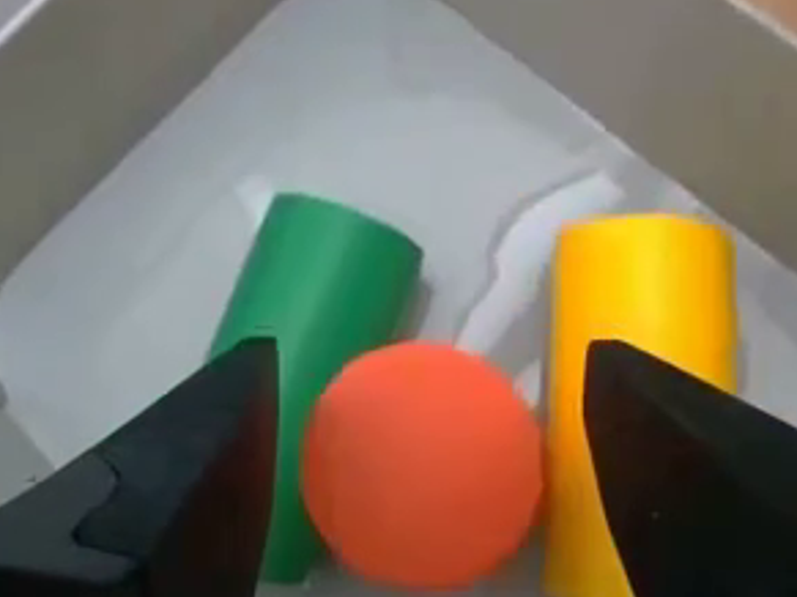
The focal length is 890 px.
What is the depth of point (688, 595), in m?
0.08
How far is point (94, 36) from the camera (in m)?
0.16
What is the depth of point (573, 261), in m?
0.14
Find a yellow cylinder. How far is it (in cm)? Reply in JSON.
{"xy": [647, 288], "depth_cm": 13.5}
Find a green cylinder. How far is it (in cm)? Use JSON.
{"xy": [321, 324], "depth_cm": 14.3}
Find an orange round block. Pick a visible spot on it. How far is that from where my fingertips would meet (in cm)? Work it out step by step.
Where the fingertips would meet: pixel (431, 394), depth ≈ 11.0 cm
Orange round block: pixel (423, 461), depth ≈ 10.4 cm
Ahead = object depth − fingertip depth = 10.4 − 11.0 = -0.6 cm
Right of the fingertips ≈ -0.1 cm
Down from the fingertips ≈ 0.7 cm
Distance = √(ahead² + right² + down²) = √((-0.6)² + (-0.1)² + 0.7²) = 0.9 cm
